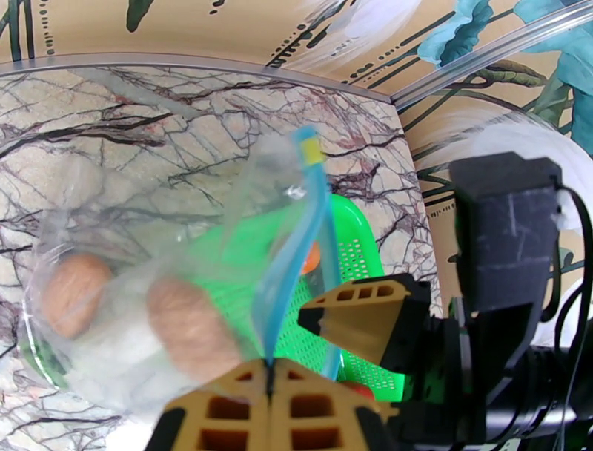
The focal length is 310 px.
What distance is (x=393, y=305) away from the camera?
0.475 feet

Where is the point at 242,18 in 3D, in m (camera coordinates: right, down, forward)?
(-0.049, -0.289, 0.370)

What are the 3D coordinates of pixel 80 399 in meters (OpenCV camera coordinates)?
(-0.220, 0.200, 0.247)

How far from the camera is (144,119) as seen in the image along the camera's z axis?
0.363 m

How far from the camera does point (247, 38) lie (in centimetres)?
41.9

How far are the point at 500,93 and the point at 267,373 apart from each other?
77.0cm

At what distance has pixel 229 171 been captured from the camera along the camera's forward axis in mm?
418

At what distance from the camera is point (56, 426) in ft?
0.715

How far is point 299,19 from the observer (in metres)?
0.398

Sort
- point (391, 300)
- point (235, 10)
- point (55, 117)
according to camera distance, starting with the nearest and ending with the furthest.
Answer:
point (391, 300) < point (55, 117) < point (235, 10)

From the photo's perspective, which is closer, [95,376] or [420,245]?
[95,376]

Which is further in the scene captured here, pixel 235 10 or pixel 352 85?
pixel 352 85

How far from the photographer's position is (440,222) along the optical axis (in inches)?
28.51

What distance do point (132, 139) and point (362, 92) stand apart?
530 millimetres

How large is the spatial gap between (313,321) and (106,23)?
41.4 cm

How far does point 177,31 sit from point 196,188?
0.755ft

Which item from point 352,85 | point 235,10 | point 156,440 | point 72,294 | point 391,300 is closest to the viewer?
point 156,440

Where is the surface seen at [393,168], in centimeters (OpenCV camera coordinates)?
(26.1, -11.7, 64.8)

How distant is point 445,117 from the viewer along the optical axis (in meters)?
0.663

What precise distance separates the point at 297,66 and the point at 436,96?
0.397 metres

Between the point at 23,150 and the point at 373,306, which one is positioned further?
the point at 23,150

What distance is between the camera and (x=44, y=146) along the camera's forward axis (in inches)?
11.17

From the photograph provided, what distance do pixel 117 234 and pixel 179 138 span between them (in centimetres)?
14.9
